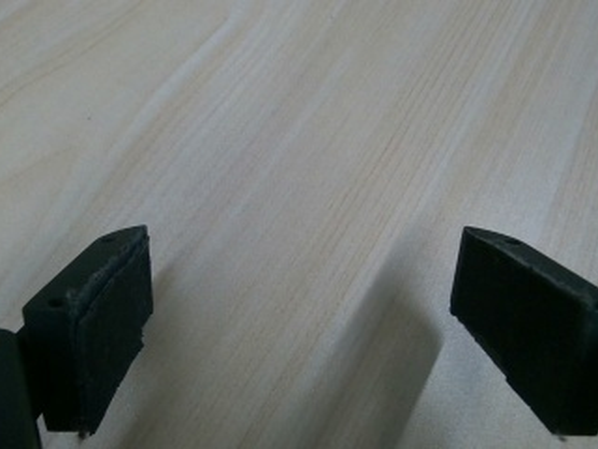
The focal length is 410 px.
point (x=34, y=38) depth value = 5.0 inches
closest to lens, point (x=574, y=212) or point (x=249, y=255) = Point (x=249, y=255)
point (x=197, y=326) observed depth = 4.1 inches
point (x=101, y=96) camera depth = 4.9 inches
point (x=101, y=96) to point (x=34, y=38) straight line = 1.4 inches
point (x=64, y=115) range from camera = 4.7 inches
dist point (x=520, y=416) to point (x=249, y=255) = 3.2 inches
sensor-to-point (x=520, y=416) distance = 4.2 inches
